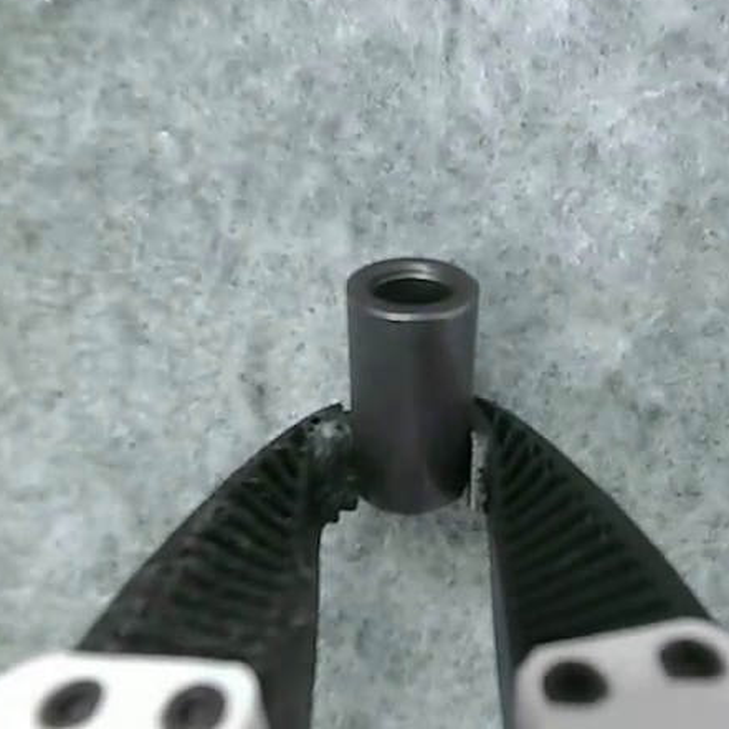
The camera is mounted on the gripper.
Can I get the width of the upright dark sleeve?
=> 1.9 centimeters.
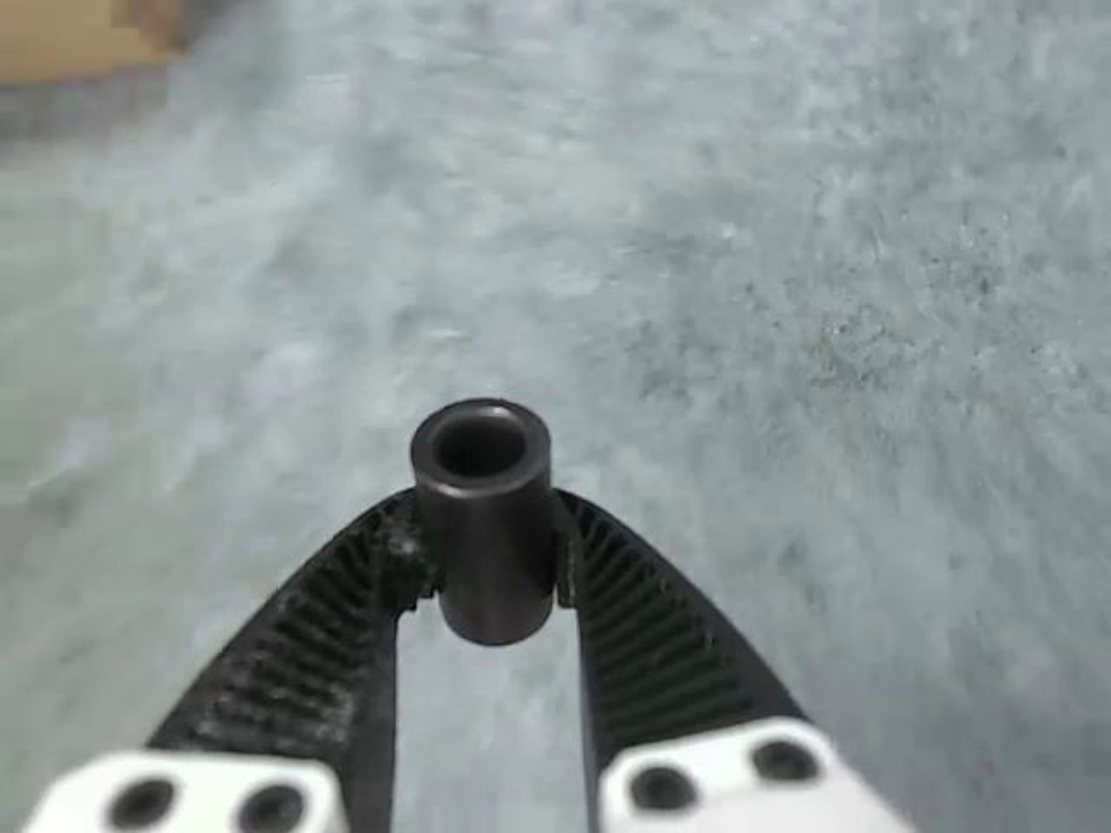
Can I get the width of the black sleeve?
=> 1.9 centimeters.
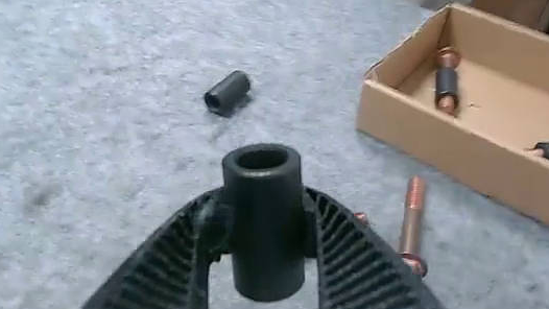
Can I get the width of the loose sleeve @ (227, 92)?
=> 2.2 centimeters.
